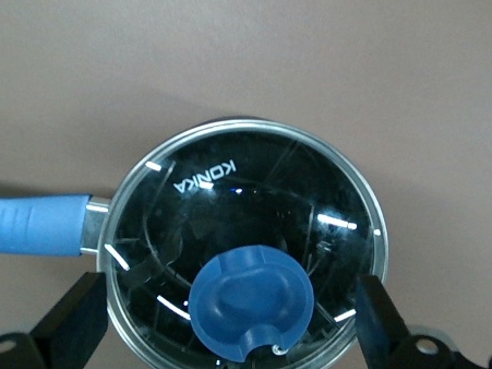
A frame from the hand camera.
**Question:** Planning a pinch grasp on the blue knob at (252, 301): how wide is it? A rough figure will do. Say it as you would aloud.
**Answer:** six centimetres

